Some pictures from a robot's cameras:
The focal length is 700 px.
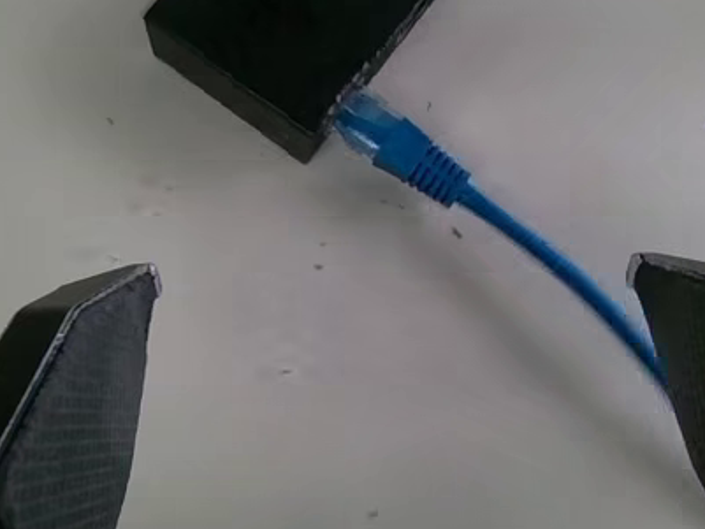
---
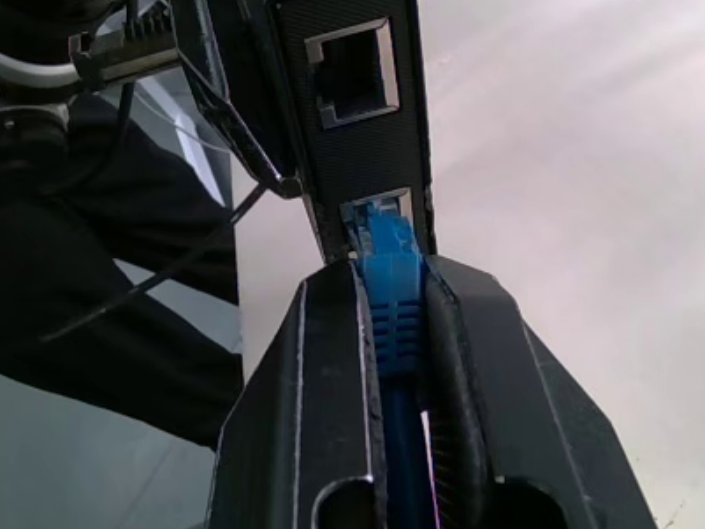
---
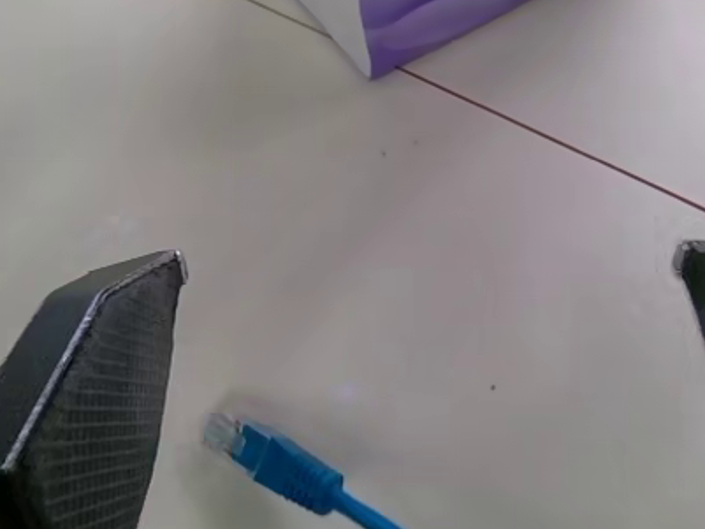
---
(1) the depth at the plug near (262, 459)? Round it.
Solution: The camera is 7 inches from the plug near (262, 459).
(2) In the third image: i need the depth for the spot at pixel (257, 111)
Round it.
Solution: Looks like 9 inches.
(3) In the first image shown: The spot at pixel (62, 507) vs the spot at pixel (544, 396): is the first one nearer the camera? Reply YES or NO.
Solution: YES
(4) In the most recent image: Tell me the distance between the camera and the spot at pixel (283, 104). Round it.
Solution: Estimated at 9 inches.
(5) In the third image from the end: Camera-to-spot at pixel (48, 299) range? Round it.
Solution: Looks like 3 inches.
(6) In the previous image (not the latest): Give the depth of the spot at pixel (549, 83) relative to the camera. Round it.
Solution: Around 13 inches.
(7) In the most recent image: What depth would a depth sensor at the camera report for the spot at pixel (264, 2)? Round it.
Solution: 11 inches, roughly.
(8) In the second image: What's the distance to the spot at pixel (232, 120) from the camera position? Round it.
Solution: It's 5 inches away.
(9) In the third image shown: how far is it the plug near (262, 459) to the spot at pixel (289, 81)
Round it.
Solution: That's roughly 5 inches.
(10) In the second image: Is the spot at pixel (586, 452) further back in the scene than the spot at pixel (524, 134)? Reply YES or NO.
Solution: NO
